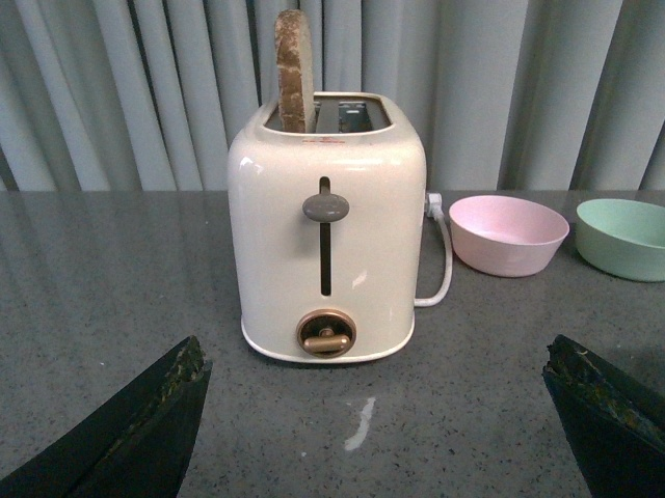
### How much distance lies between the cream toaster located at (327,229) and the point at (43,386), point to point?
roughly 23.4 cm

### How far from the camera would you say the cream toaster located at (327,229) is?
That's 23.1 cm.

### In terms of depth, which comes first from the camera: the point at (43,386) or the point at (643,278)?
The point at (43,386) is the nearer one.

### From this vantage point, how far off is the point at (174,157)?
I'd say 58.6 cm.

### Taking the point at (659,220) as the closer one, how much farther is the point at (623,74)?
8.8 cm farther.

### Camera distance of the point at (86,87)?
55.1 cm.

